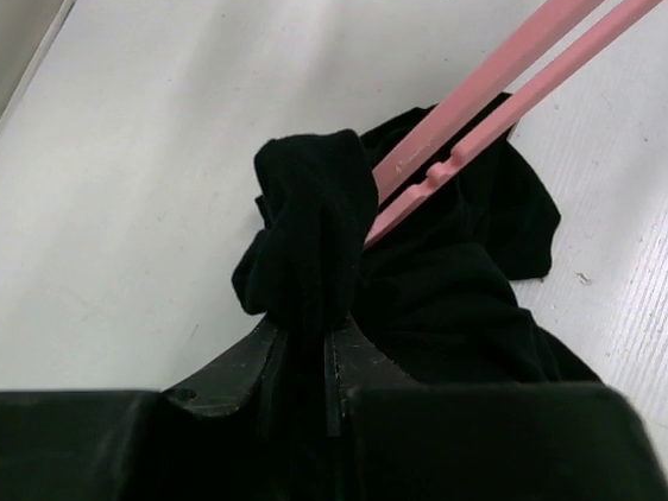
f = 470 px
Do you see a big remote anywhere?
Nope.
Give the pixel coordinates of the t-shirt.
x=316, y=209
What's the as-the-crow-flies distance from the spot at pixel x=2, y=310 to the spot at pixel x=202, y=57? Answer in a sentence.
It comes to 28.0 centimeters.
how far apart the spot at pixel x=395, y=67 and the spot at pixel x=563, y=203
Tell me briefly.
Roughly 16.8 centimeters.
